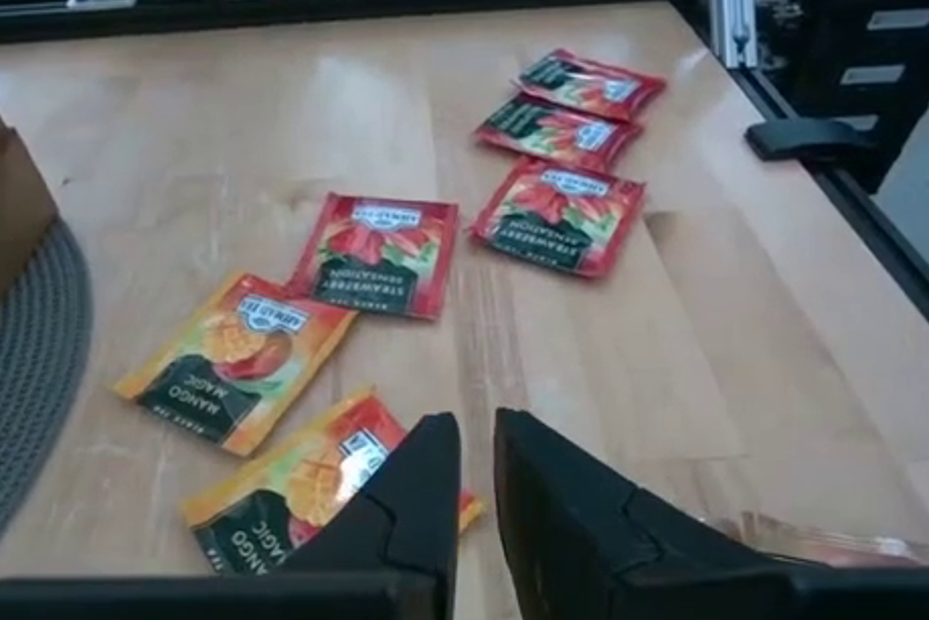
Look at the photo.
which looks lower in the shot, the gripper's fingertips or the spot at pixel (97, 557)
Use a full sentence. The spot at pixel (97, 557) is lower in the shot.
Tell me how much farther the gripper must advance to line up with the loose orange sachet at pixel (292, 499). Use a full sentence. The axial distance from the jaws to the loose orange sachet at pixel (292, 499) is 3.2 in.
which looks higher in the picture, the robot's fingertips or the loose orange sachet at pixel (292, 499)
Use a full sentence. The robot's fingertips are higher in the picture.
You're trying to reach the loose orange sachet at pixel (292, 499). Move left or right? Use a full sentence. To center on the loose orange sachet at pixel (292, 499), the arm must translate left.
